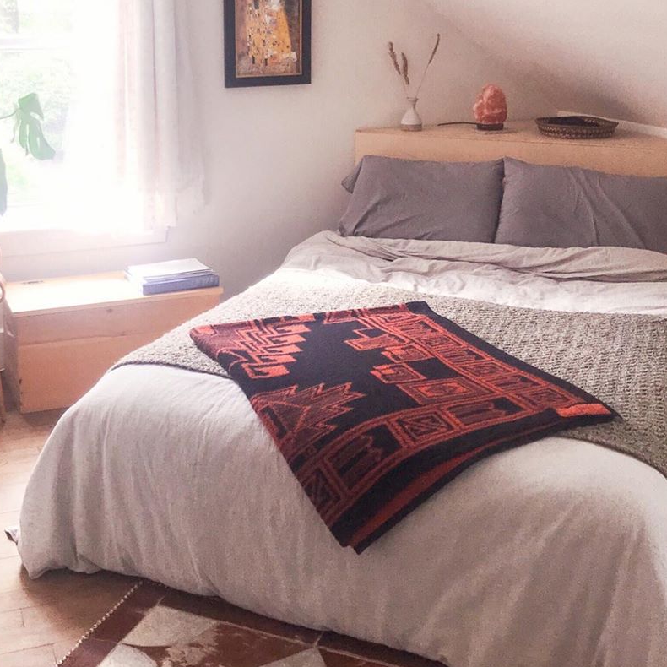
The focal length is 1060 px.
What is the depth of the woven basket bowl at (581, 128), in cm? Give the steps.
Opposite edges: (536, 125), (617, 127)
True size ≈ 31.1 cm
Size in the image = sqrt((617 - 536)^2 + (127 - 125)^2) = 81 px
Depth = focal length * true size / size in the image = 1060 * 31.1 / 81 = 407.0 cm
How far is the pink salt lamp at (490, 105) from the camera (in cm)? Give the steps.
Opposite edges: (491, 84), (491, 131)
True size ≈ 18.8 cm
Size in the image = 131 - 84 = 47 px
Depth = focal length * true size / size in the image = 1060 * 18.8 / 47 = 424.0 cm
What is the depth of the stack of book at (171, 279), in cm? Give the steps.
Opposite edges: (129, 281), (214, 271)
True size ≈ 31.9 cm
Size in the image = sqrt((214 - 129)^2 + (281 - 271)^2) = 86 px
Depth = focal length * true size / size in the image = 1060 * 31.9 / 86 = 393.2 cm
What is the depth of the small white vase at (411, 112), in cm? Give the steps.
Opposite edges: (411, 97), (411, 131)
True size ≈ 13.9 cm
Size in the image = 131 - 97 = 34 px
Depth = focal length * true size / size in the image = 1060 * 13.9 / 34 = 433.4 cm
